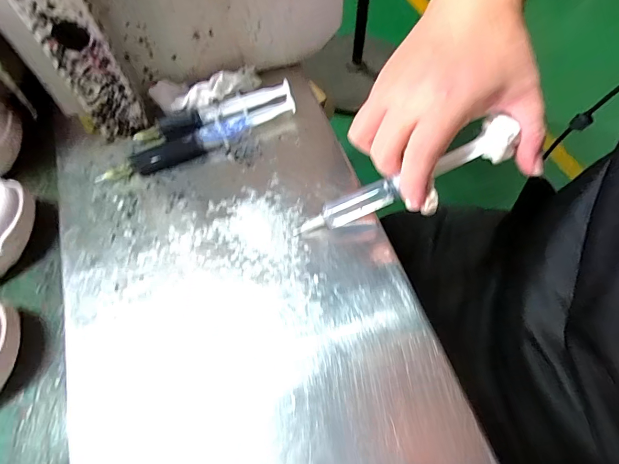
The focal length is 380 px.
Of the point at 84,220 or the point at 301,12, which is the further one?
the point at 301,12

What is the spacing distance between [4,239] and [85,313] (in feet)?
0.30

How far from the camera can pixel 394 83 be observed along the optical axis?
0.25m

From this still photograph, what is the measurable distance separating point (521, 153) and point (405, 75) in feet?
0.30

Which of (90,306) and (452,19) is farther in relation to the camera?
(90,306)

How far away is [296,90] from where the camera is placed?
365 millimetres

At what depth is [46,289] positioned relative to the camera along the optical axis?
305 millimetres

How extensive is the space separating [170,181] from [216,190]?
0.131ft

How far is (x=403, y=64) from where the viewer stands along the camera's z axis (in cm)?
25.6

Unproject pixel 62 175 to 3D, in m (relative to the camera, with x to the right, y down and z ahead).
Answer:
(-0.209, -0.047, 0.320)

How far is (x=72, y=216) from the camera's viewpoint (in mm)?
300

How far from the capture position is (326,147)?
0.34 metres

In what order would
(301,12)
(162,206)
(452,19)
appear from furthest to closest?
(301,12)
(162,206)
(452,19)

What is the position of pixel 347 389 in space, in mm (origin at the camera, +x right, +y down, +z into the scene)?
(25, 102, 244)

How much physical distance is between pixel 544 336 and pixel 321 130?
0.24 m

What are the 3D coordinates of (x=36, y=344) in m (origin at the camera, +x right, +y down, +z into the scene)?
(-0.203, 0.083, 0.281)

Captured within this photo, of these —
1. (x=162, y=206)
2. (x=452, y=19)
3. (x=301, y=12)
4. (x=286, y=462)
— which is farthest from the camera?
(x=301, y=12)

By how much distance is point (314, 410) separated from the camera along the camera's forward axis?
0.769 feet

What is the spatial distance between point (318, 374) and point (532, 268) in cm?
19.3

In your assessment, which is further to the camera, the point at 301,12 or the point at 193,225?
the point at 301,12

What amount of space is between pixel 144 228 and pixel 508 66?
278mm

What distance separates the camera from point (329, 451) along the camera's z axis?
0.22 metres

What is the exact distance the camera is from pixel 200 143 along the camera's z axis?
1.059 ft
